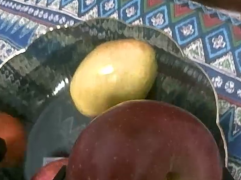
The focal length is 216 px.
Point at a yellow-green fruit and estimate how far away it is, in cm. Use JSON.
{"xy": [112, 75], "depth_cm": 16.1}
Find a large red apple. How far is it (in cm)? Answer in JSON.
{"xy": [146, 171], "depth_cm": 8.2}
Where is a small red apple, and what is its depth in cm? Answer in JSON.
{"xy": [44, 174], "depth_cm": 13.2}
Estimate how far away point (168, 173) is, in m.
0.08
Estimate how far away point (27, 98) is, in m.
0.21
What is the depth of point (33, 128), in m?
0.21
